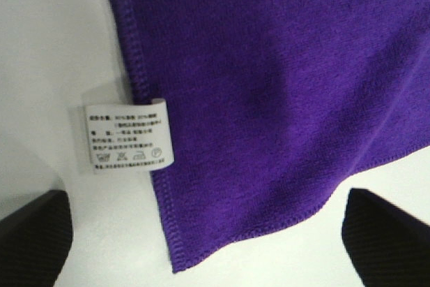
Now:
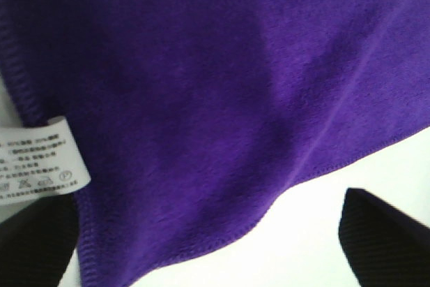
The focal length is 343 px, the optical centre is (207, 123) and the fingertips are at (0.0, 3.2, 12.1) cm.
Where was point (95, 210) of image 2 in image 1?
[173, 188]
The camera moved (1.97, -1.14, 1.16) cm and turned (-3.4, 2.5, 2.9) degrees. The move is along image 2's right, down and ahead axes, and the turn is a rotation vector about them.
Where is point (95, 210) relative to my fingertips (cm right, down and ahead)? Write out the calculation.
Match in image 1: (173, 188)
Lens distortion: small
Without the rotation = (173, 188) rotated by (3.4, -2.5, -2.9) degrees = (161, 169)
Disparity in x = 161 - 95 = 66 px
Pixels from centre = 161 - 207 = -46 px
Depth = (focal length * move right - pixels from centre * move ahead) / disparity = (343 * 1.97 - (-46) * 1.16) / 66 = (675.71 - (-53.36)) / 66 = 729.07 / 66 = 11.0 cm
Right of the camera = (x - centre x) * depth / focal length = (95 - 207) * 11.0 / 343 = -3.6 cm
Down from the camera = (y - centre y) * depth / focal length = (210 - 123) * 11.0 / 343 = 2.8 cm
From the fingertips = (right, down, depth) - fingertips = (-3.6, 2.8, 11.0) - (0.0, 3.2, 12.1) = (-3.6, -0.4, -1.1) cm
Between the fingers? maybe
